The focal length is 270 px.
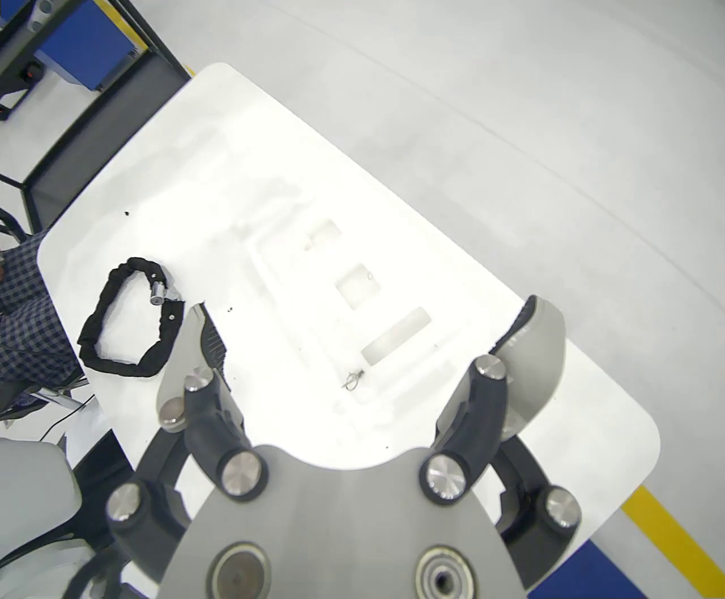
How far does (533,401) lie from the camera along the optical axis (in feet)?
0.266

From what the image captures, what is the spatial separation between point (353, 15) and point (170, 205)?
1.451m

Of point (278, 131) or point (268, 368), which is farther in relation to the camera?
point (278, 131)

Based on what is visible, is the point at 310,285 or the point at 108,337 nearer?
the point at 310,285

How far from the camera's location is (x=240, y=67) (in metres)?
1.305

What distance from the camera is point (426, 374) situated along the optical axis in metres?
0.326

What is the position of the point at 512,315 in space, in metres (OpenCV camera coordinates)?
(0.201, 0.035, 0.339)

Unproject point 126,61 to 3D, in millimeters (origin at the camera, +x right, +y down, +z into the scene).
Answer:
(-1394, -1387, 1508)

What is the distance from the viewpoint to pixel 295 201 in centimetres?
40.2

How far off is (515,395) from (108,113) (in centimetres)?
136.7

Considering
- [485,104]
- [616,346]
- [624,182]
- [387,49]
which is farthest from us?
[387,49]

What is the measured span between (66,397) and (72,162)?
77.7 centimetres

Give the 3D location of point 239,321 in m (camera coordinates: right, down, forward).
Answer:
(-0.180, 0.053, 0.422)

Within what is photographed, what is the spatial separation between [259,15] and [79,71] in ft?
3.427

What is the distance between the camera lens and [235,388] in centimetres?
40.2

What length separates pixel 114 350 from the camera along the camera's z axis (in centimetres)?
45.5

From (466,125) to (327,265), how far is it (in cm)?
102.2

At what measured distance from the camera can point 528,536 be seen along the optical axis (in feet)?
0.198

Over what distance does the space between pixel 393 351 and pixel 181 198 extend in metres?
0.464

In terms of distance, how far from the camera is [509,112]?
40.23 inches

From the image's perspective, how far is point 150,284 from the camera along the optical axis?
1.435 ft

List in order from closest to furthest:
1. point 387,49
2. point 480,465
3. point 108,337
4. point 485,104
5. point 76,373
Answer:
1. point 480,465
2. point 108,337
3. point 76,373
4. point 485,104
5. point 387,49
